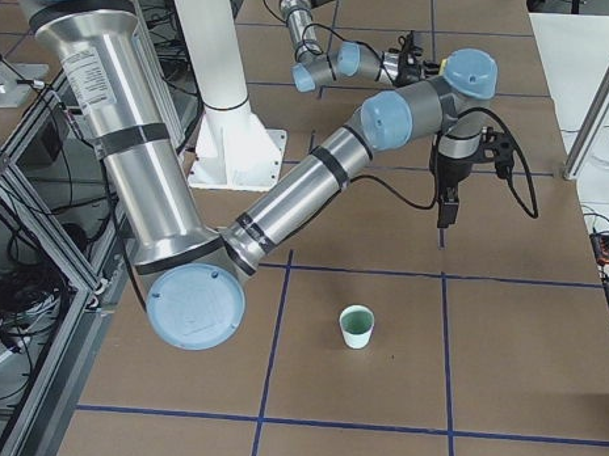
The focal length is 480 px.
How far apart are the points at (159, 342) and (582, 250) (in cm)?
109.4
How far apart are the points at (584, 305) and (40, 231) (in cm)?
182.9
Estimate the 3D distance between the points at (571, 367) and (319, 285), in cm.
61.9
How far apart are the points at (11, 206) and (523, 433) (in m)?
1.692
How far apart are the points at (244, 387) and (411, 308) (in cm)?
43.3
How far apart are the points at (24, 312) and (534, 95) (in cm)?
213.8
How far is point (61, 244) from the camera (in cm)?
190.4
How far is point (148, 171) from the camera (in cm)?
58.4
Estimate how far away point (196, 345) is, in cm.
62.3
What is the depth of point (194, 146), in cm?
145.8
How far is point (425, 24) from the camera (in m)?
1.984
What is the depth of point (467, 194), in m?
1.406
